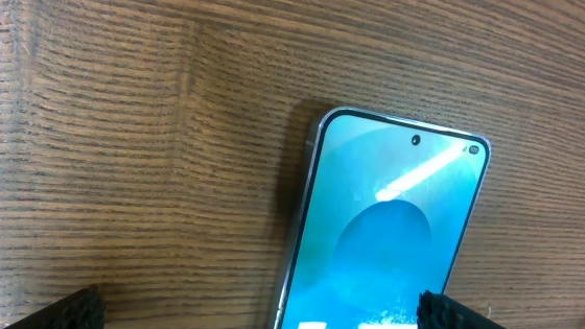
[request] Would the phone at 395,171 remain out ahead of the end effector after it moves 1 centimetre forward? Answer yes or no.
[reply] Yes.
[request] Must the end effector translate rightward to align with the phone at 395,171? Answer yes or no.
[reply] Yes.
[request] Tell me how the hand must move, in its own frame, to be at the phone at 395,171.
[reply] Right 4.3 cm / up 2.8 cm / forward 3.1 cm.
